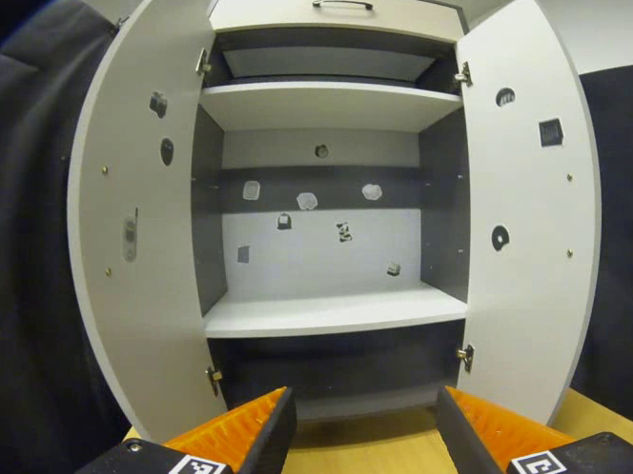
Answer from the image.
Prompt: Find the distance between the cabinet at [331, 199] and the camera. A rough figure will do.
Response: 733 millimetres.

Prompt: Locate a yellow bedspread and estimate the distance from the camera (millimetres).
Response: Not in view.

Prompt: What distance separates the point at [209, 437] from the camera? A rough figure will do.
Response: 86 millimetres.

